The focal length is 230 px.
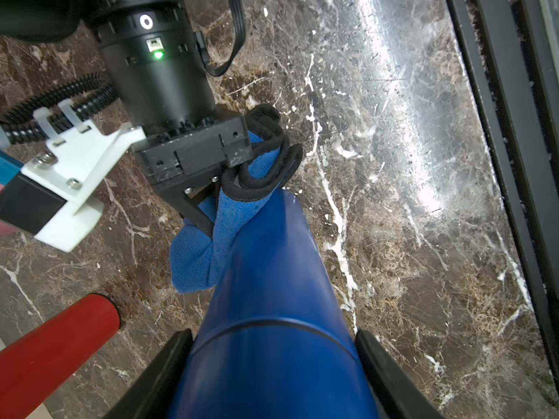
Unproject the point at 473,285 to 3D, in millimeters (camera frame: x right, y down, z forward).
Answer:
(206, 76, 258)

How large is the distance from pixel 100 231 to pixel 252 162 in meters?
0.254

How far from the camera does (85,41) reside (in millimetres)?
249

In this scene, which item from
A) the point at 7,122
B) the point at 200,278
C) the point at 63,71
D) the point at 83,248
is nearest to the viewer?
the point at 7,122

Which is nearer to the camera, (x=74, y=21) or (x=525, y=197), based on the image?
(x=74, y=21)

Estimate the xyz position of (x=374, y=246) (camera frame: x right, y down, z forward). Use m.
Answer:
(0.103, 0.038, 0.261)

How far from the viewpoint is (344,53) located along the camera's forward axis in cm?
22.5

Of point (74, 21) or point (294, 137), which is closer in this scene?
point (74, 21)

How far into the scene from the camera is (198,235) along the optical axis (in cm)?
20.6

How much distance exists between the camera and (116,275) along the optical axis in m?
0.308

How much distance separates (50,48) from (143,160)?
27.2 centimetres

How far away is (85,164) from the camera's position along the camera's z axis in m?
0.145

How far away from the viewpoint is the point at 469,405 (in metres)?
0.287

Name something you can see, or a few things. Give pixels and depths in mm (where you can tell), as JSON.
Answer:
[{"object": "thermos", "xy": [276, 282]}, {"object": "cloth", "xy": [193, 253], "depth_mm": 205}]

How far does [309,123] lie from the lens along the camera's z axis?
0.242m

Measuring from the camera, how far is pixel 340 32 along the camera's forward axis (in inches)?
8.75

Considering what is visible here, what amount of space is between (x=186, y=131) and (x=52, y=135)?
0.079 m

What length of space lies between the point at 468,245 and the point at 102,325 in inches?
17.27
